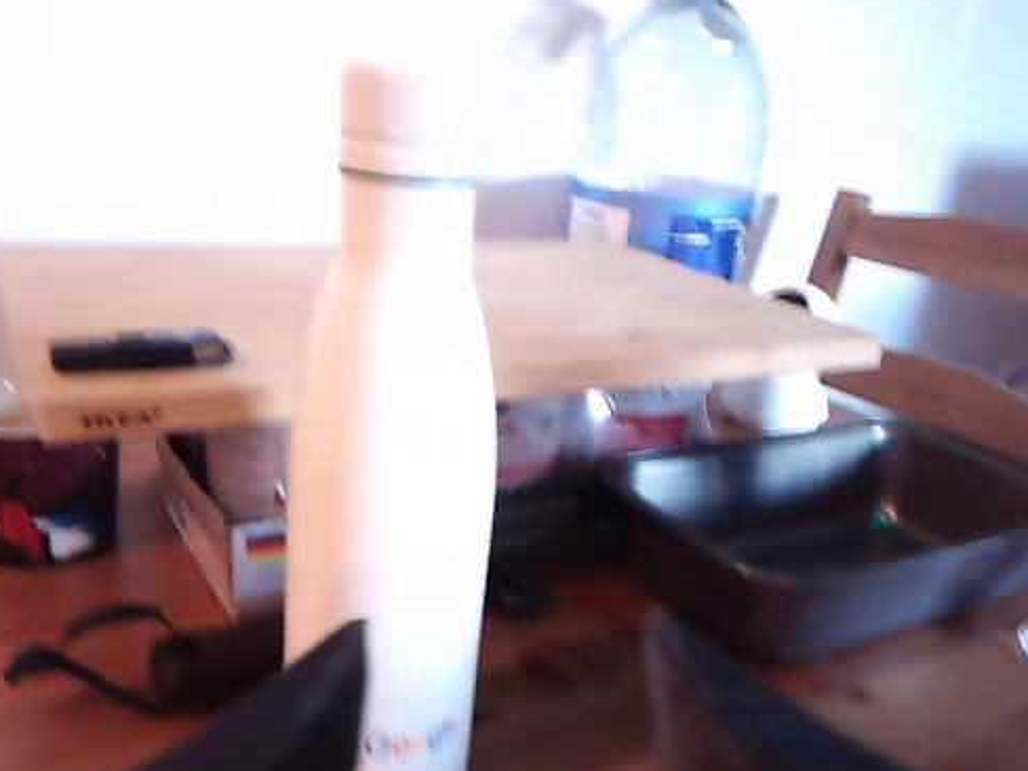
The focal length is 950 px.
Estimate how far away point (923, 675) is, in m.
0.488
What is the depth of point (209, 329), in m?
0.453
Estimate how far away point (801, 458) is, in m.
0.606
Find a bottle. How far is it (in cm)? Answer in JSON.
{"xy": [390, 475], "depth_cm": 29.0}
